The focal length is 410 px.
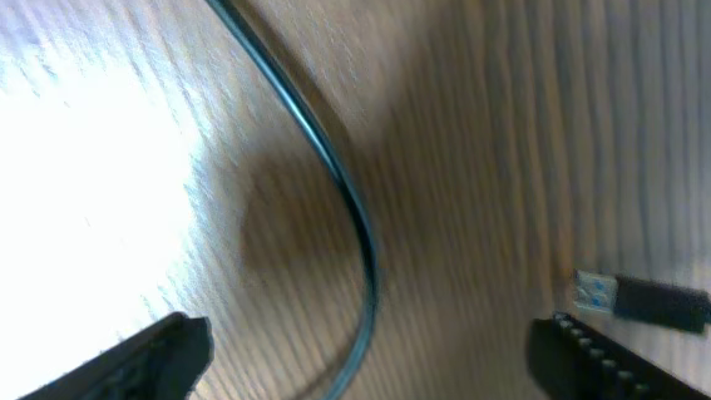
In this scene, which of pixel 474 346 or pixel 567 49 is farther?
pixel 474 346

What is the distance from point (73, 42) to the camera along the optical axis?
9.5 centimetres

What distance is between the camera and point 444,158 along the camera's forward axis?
12.4 cm

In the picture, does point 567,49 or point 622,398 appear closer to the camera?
point 622,398

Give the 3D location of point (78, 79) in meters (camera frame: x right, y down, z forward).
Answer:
(-0.065, -0.028, 0.097)

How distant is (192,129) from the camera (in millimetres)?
106

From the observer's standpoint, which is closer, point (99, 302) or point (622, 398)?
point (622, 398)

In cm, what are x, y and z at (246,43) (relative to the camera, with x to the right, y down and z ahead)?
(-2.7, -3.9, 10.2)

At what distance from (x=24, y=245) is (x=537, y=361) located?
0.133 m

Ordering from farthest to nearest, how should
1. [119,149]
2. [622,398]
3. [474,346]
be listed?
1. [474,346]
2. [119,149]
3. [622,398]

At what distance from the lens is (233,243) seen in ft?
0.384

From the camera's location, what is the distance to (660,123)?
139 mm

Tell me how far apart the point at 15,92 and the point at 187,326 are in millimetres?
67

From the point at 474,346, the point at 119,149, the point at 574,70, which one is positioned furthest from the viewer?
the point at 474,346

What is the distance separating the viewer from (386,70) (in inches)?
4.43

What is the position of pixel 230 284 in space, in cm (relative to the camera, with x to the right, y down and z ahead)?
(-3.6, 2.4, 12.0)

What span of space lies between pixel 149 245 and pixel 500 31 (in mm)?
116

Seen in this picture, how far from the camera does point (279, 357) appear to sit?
0.429 feet

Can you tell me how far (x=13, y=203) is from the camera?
102 mm

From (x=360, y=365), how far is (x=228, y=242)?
62mm

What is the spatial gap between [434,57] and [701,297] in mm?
122

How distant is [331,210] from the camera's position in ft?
0.395
